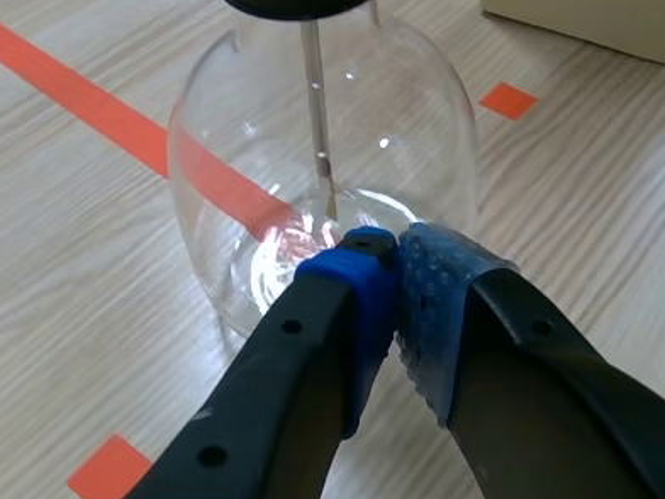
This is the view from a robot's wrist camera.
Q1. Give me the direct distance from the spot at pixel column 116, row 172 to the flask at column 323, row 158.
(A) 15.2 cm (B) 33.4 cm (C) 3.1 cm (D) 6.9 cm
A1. (A) 15.2 cm

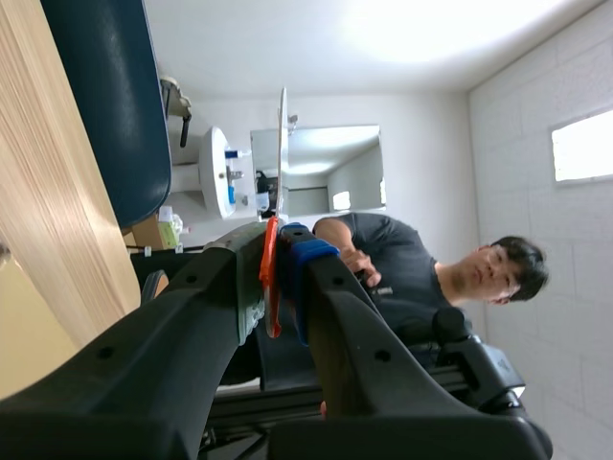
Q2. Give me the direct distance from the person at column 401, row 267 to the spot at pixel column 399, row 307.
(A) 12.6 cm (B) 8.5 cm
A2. (A) 12.6 cm

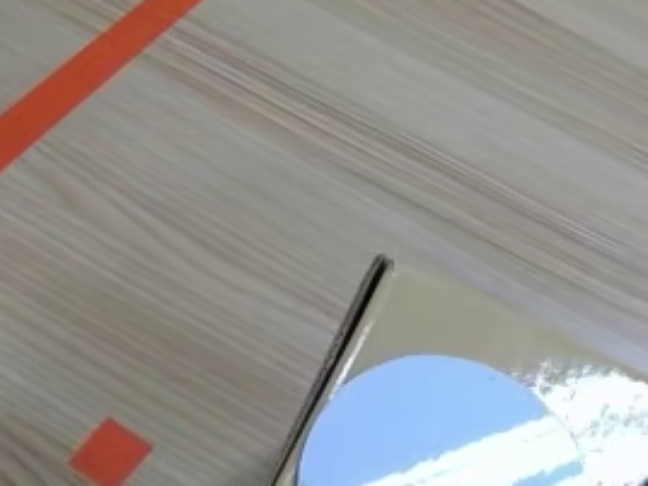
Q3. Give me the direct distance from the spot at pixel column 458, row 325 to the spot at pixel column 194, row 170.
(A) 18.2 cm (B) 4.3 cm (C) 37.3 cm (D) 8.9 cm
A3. (A) 18.2 cm

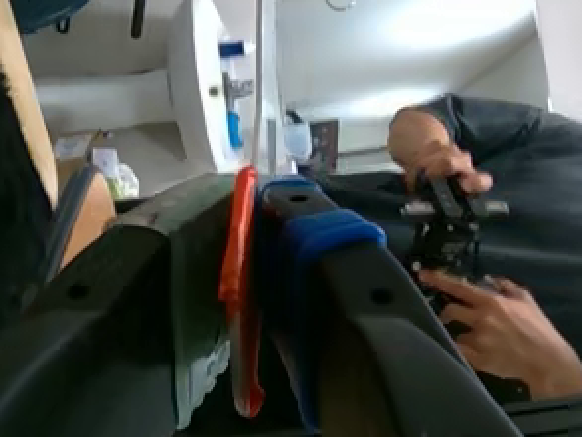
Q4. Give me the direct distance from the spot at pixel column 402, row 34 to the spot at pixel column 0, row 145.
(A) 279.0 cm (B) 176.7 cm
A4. (A) 279.0 cm

